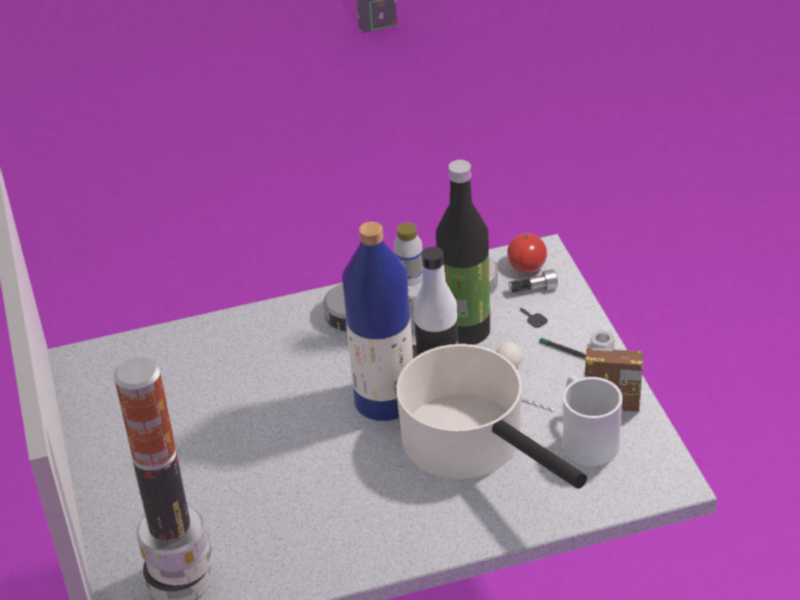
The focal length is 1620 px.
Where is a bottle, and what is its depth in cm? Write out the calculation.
Position in the image: (376, 324)
Opposite edges: (346, 323), (409, 319)
Size in the image = sqrt((409 - 346)**2 + (323 - 319)**2) = 63 px
Actual size ~ 8.5 cm
Depth = focal length * actual size / size in the image = 1620 * 8.5 / 63 = 218.6 cm
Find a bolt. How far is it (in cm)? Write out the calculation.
Position in the image: (535, 282)
Opposite edges: (509, 287), (557, 278)
Size in the image = sqrt((557 - 509)**2 + (287 - 278)**2) = 49 px
Actual size ~ 7.5 cm
Depth = focal length * actual size / size in the image = 1620 * 7.5 / 49 = 248.0 cm
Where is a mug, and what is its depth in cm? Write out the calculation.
Position in the image: (591, 420)
Opposite edges: (592, 377), (592, 465)
Size in the image = 465 - 377 = 88 px
Actual size ~ 11.9 cm
Depth = focal length * actual size / size in the image = 1620 * 11.9 / 88 = 219.1 cm
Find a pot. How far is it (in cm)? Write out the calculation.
Position in the image: (466, 402)
Opposite edges: (488, 473), (498, 353)
Size in the image = sqrt((498 - 488)**2 + (473 - 353)**2) = 120 px
Actual size ~ 17.0 cm
Depth = focal length * actual size / size in the image = 1620 * 17.0 / 120 = 229.5 cm
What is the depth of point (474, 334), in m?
2.388
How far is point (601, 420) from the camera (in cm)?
214.8
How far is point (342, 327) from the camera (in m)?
2.430
